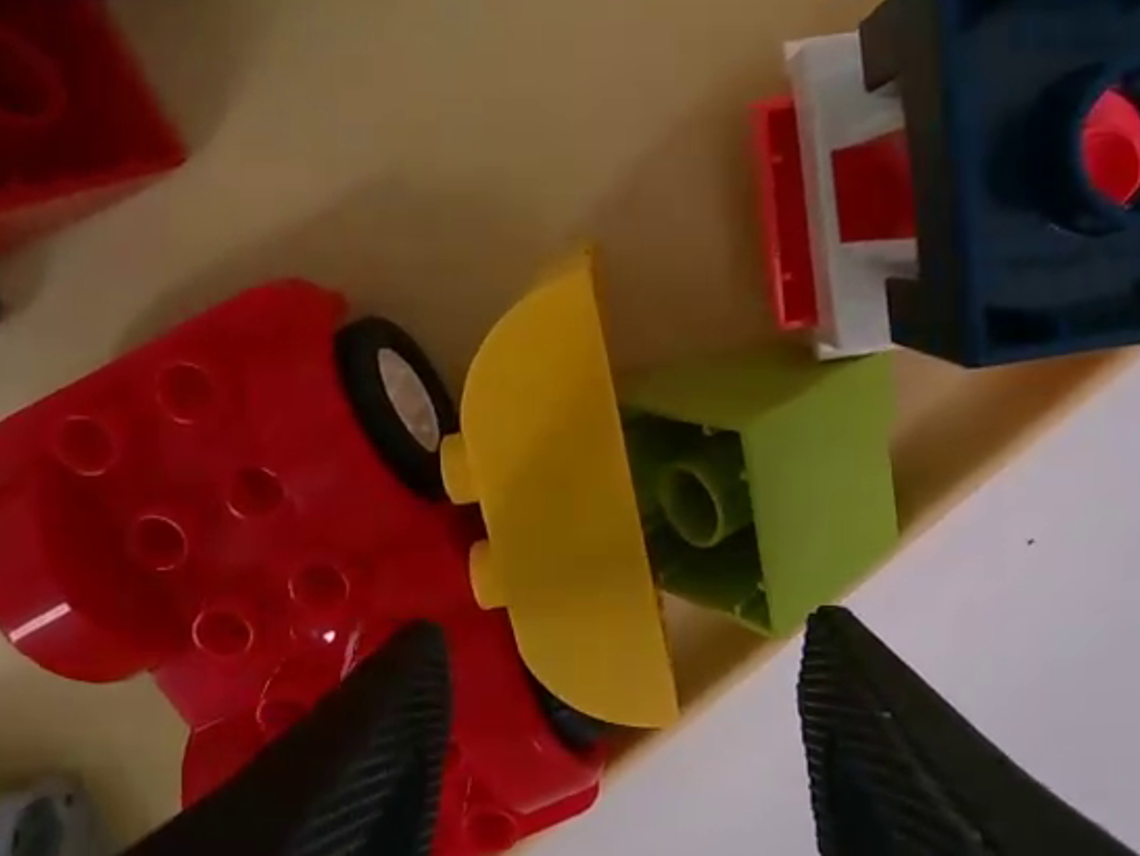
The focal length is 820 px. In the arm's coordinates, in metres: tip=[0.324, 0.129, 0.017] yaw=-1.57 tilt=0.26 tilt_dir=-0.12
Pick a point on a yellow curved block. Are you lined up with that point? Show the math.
Yellow curved block: pixel (568, 522)
Spot straight below the gripper: (626, 602)
Gap right in the picture ≈ -0.008 m
Gap up in the picture ≈ 0.012 m
Picture right, in the arm's axes = (cos(yaw), sin(yaw)) = (cos(-1.57), sin(-1.57)) = (0.001, -1.000)
Picture up, in the arm's axes = (-sin(yaw), cos(yaw)) = (1.000, 0.001)
Move = gap right * picture right + gap up * picture up = -0.008 * (0.001, -1.000) + 0.012 * (1.000, 0.001) = (0.012, 0.008) m
Goal = tip + move = (0.324, 0.129) + (0.012, 0.008) = (0.336, 0.137) m
Length of the move = sqrt(0.012^2 + 0.008^2) = 0.014 m
Lined up (within 0.02 m)? 0.014 < 0.02, so yes
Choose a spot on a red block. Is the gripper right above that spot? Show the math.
Red block: pixel (34, 105)
Spot straight below the gripper: (626, 602)
Gap right in the picture ≈ -0.077 m
Gap up in the picture ≈ 0.066 m
Picture right, in the arm's axes = (cos(yaw), sin(yaw)) = (cos(-1.57), sin(-1.57)) = (0.001, -1.000)
Picture up, in the arm's axes = (-sin(yaw), cos(yaw)) = (1.000, 0.001)
Move = gap right * picture right + gap up * picture up = -0.077 * (0.001, -1.000) + 0.066 * (1.000, 0.001) = (0.066, 0.077) m
Goal = tip + move = (0.324, 0.129) + (0.066, 0.077) = (0.390, 0.206) m
Length of the move = sqrt(0.066^2 + 0.077^2) = 0.101 m
Lined up (within 0.02 m)? 0.101 >= 0.02, so no
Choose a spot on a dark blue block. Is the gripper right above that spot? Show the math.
Dark blue block: pixel (953, 168)
Spot straight below the gripper: (626, 602)
Gap right in the picture ≈ 0.026 m
Gap up in the picture ≈ 0.055 m
Picture right, in the arm's axes = (cos(yaw), sin(yaw)) = (cos(-1.57), sin(-1.57)) = (0.001, -1.000)
Picture up, in the arm's axes = (-sin(yaw), cos(yaw)) = (1.000, 0.001)
Move = gap right * picture right + gap up * picture up = 0.026 * (0.001, -1.000) + 0.055 * (1.000, 0.001) = (0.055, -0.026) m
Goal = tip + move = (0.324, 0.129) + (0.055, -0.026) = (0.379, 0.103) m
Length of the move = sqrt(0.055^2 + (-0.026)^2) = 0.061 m
Lined up (within 0.02 m)? 0.061 >= 0.02, so no
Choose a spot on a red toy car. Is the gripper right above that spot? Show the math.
Red toy car: pixel (255, 504)
Spot straight below the gripper: (626, 602)
Gap right in the picture ≈ -0.050 m
Gap up in the picture ≈ 0.013 m
Picture right, in the arm's axes = (cos(yaw), sin(yaw)) = (cos(-1.57), sin(-1.57)) = (0.001, -1.000)
Picture up, in the arm's axes = (-sin(yaw), cos(yaw)) = (1.000, 0.001)
Move = gap right * picture right + gap up * picture up = -0.050 * (0.001, -1.000) + 0.013 * (1.000, 0.001) = (0.013, 0.050) m
Goal = tip + move = (0.324, 0.129) + (0.013, 0.050) = (0.337, 0.179) m
Length of the move = sqrt(0.013^2 + 0.050^2) = 0.052 m
Lined up (within 0.02 m)? 0.052 >= 0.02, so no
